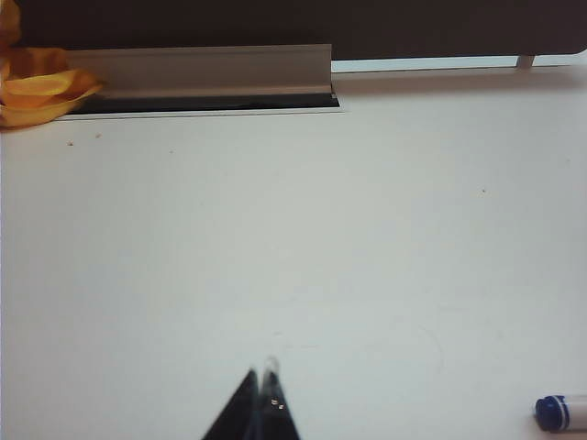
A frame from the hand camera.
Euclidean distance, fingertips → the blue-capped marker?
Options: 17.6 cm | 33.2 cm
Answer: 17.6 cm
